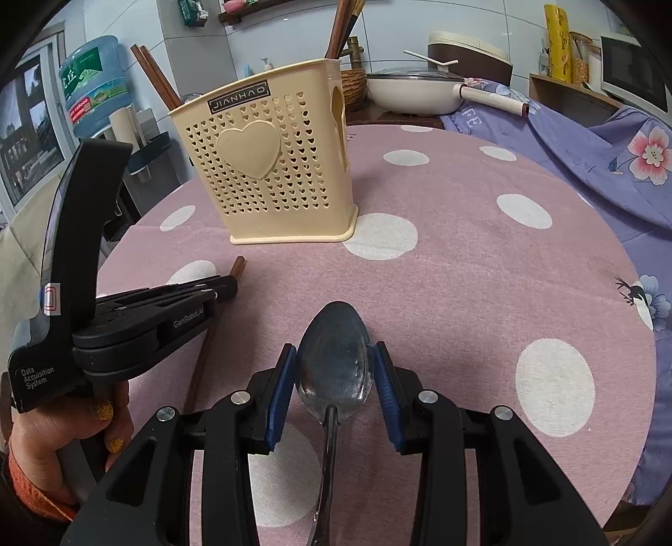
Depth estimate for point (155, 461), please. About 42mm
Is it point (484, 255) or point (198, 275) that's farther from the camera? Point (198, 275)
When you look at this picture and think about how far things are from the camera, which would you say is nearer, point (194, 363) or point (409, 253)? Point (194, 363)
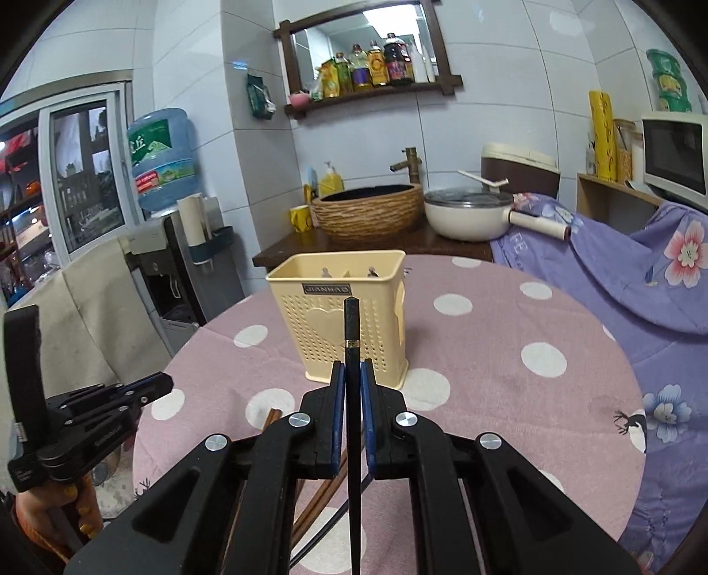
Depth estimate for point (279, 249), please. About 958mm
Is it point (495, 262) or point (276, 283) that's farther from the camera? Point (495, 262)
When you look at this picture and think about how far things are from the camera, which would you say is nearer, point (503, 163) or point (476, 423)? Point (476, 423)
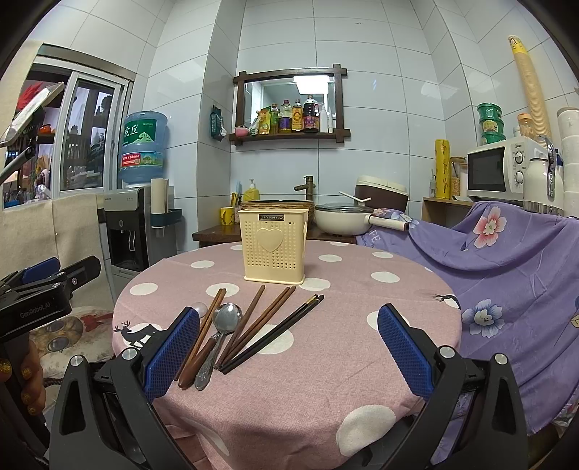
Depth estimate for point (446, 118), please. About 1027mm
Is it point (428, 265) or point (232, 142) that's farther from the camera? Point (232, 142)
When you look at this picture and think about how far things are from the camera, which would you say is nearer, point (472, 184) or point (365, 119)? Point (472, 184)
